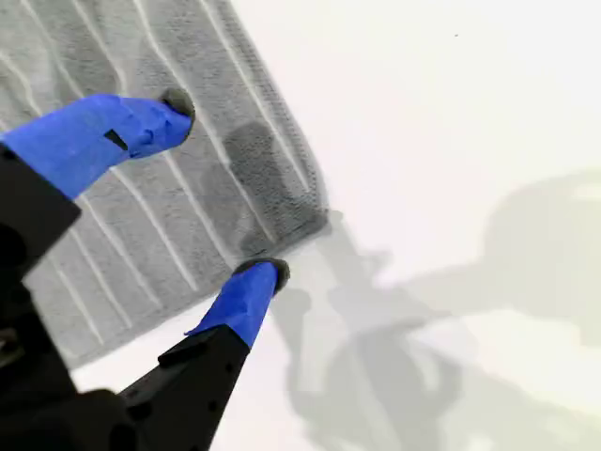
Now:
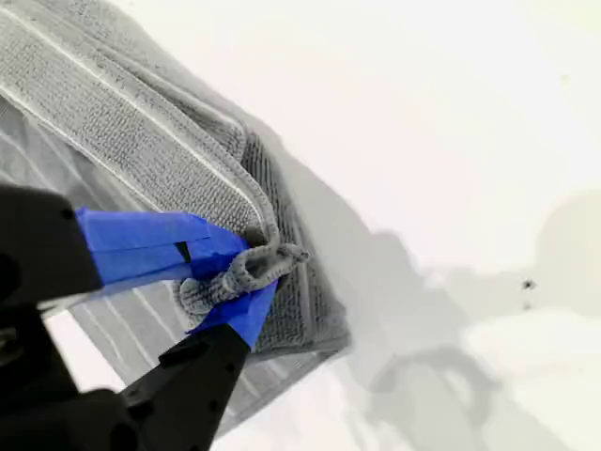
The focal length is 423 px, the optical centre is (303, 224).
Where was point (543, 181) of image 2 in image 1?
out of view
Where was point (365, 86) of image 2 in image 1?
out of view
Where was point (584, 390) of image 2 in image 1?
out of view
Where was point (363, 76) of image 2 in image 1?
out of view
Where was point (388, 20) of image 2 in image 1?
out of view
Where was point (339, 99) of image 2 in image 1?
out of view
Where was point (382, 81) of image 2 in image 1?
out of view
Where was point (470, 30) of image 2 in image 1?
out of view
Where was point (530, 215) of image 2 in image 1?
out of view
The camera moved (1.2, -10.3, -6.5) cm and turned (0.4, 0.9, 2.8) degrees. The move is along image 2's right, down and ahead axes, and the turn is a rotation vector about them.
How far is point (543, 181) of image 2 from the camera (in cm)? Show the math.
Same point in image 1: out of view, so can't triangulate
Depth by eye ≈ 15.9 cm
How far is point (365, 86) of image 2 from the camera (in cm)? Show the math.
Same point in image 1: out of view, so can't triangulate
Depth by eye ≈ 17.7 cm
